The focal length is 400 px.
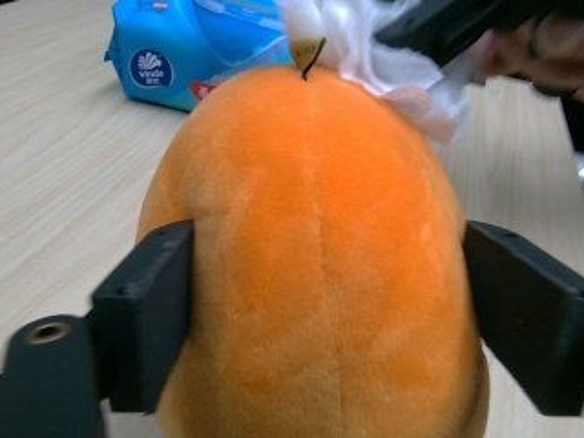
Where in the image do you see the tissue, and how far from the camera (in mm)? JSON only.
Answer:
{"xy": [380, 55], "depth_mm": 119}

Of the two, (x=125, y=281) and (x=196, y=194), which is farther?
(x=196, y=194)

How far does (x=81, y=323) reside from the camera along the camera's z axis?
0.201ft

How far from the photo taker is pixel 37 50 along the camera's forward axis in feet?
1.205

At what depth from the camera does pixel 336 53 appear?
0.367 feet

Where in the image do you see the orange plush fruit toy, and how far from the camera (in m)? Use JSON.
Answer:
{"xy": [318, 254], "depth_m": 0.073}

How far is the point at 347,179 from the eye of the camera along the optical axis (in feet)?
0.256

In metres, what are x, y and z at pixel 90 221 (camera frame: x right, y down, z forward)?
(-0.111, 0.001, 0.219)

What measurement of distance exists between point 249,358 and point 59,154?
24.7 cm

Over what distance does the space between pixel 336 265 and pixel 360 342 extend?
1.4cm

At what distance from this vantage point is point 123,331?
61 millimetres

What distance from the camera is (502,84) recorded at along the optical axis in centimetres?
40.5

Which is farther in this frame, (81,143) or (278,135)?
(81,143)

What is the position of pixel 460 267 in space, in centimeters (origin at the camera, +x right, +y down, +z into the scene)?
(3.7, 1.1, 8.7)

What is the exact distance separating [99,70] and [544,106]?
415 mm

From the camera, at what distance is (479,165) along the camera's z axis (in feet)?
0.969

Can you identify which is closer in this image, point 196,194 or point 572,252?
point 196,194

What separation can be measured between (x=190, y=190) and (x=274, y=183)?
2.1 centimetres

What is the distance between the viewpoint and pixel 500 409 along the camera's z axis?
6.42 inches
